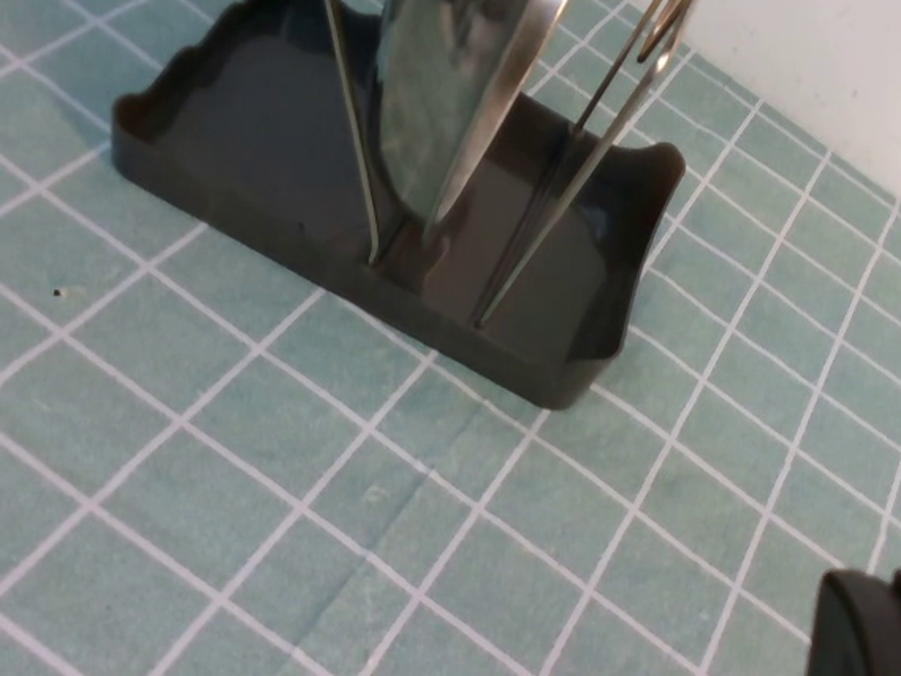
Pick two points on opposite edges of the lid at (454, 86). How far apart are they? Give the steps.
Real size ≈ 4.0 cm
Endpoints: (379, 44), (506, 115)
Apparent size = √((506 - 379)² + (115 - 44)²) = 145 px
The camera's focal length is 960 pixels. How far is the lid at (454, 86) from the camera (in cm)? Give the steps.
Depth = focal length · real size / apparent size = 960 · 4.0 / 145 = 26.5 cm
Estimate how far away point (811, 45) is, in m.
0.530
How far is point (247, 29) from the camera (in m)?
0.421
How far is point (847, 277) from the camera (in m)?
0.493
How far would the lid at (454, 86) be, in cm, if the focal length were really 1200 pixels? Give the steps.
Depth = focal length · real size / apparent size = 1200 · 4.0 / 145 = 33.1 cm
